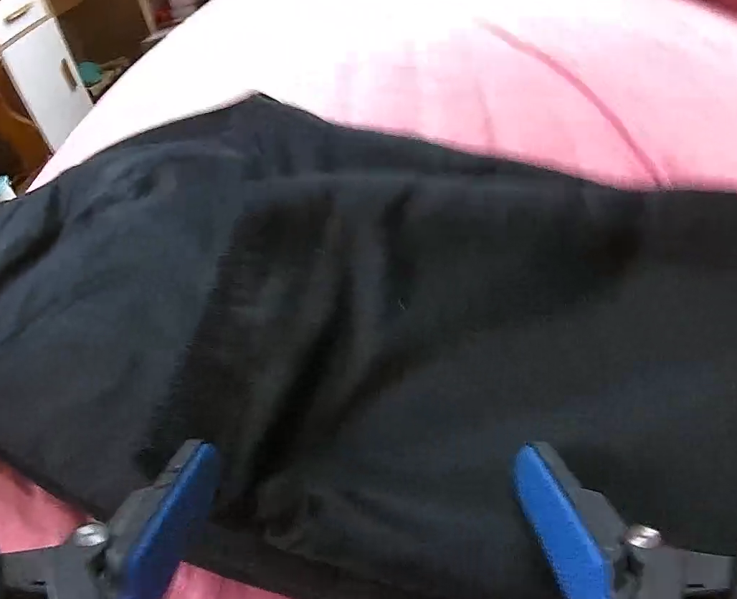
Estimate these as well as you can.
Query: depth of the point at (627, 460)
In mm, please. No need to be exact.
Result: 104
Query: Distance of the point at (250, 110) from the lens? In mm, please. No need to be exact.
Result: 228
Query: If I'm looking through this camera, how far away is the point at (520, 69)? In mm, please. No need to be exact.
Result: 298
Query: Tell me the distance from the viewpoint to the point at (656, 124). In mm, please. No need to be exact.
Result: 243
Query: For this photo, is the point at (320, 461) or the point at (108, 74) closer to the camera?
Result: point at (320, 461)
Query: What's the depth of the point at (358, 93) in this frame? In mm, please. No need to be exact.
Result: 288
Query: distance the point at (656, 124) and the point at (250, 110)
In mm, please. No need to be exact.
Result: 267
